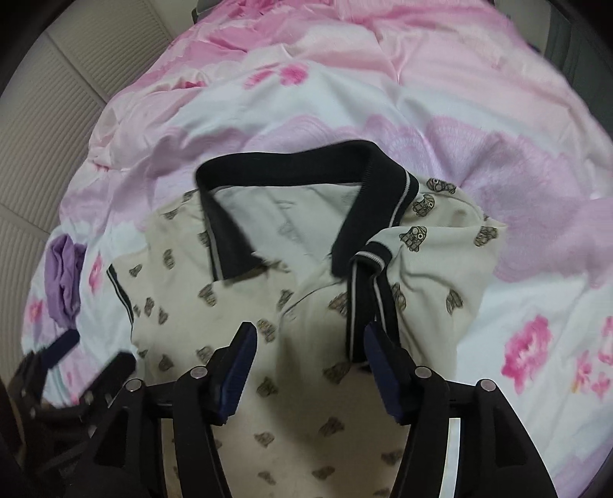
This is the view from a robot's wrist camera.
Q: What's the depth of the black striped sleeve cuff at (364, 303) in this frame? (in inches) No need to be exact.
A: Roughly 6 in from the viewpoint.
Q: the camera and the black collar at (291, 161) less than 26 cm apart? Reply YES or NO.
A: YES.
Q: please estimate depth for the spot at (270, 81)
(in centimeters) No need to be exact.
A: It's about 19 cm away.
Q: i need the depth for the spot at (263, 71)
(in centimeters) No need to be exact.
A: The camera is 21 cm from the spot at (263, 71).
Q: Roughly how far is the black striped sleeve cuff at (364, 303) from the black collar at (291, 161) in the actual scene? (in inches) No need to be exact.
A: ~5 in
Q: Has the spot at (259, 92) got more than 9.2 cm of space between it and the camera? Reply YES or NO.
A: YES.
